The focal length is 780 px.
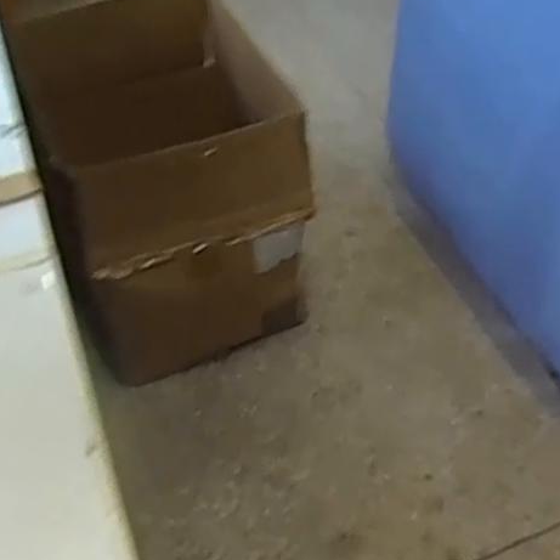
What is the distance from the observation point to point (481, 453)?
4.019ft

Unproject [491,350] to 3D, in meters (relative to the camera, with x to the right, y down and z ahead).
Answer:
(0.360, 0.120, 1.324)

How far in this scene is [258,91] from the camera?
44.18 inches

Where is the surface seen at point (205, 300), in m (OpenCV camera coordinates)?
(-0.117, 0.033, 1.261)

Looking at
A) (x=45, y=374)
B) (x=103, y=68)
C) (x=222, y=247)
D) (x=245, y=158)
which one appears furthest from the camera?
(x=103, y=68)

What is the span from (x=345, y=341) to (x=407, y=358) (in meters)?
0.109

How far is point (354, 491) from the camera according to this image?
3.799 feet

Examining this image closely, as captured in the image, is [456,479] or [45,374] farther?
[456,479]

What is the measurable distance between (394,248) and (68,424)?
1149 mm

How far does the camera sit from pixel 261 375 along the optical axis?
1.294 metres

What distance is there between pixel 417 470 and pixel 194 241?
47.8 cm

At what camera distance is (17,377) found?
369 mm

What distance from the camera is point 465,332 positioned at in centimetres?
134.7

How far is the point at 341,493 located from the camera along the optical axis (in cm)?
115.4

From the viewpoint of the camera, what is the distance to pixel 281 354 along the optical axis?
4.339ft

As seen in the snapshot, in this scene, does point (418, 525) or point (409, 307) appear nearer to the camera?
point (418, 525)

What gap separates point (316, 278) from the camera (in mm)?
1395

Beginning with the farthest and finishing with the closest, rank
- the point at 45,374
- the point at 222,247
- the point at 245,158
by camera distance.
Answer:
the point at 222,247 → the point at 245,158 → the point at 45,374

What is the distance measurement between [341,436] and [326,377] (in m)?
0.114

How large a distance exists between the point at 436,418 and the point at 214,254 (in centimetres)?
43.3

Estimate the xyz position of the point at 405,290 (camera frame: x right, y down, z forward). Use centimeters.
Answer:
(22.6, 2.0, 140.5)

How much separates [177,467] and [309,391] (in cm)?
23.8

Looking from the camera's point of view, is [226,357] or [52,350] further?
[226,357]
